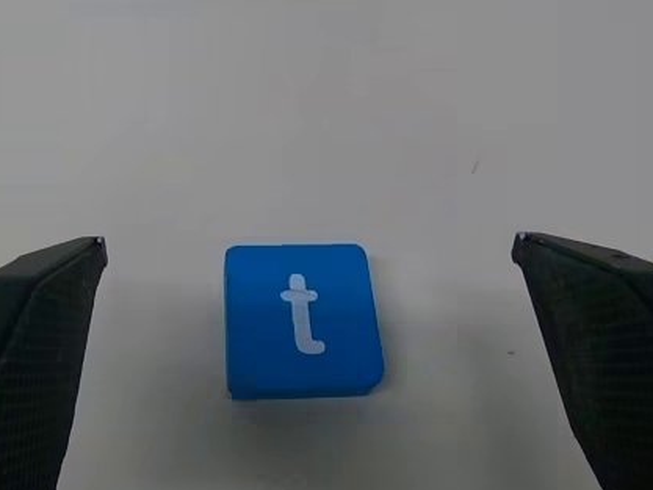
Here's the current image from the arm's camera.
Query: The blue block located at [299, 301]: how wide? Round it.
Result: 3 cm
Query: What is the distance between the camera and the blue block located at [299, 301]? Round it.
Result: 13 cm
